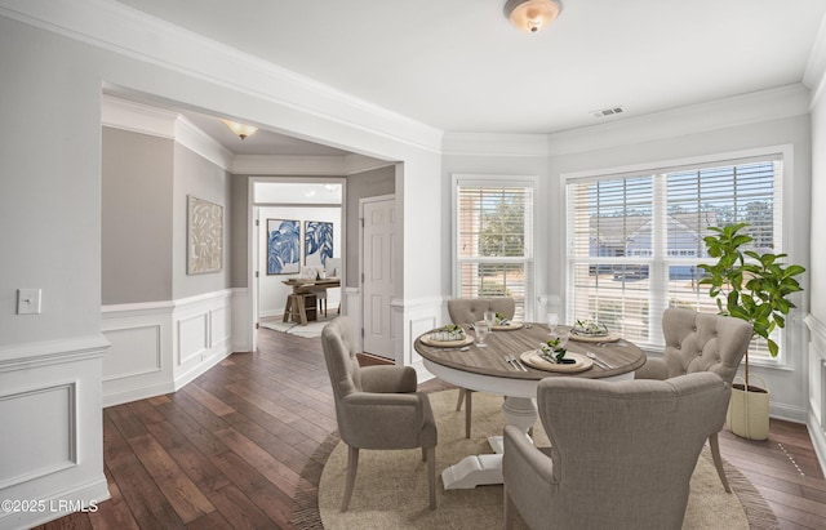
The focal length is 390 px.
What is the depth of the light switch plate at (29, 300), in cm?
190.4
